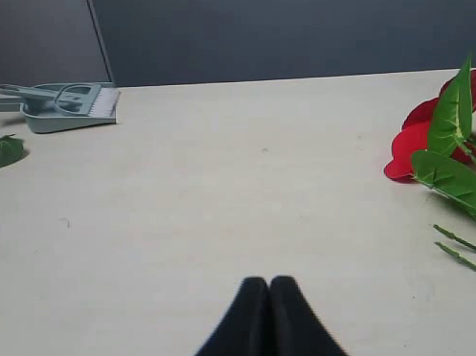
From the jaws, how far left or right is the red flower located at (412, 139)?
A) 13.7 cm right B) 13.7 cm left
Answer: A
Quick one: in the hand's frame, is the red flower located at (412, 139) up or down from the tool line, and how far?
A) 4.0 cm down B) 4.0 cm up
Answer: A
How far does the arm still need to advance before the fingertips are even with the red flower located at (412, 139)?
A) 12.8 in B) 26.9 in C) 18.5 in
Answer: A
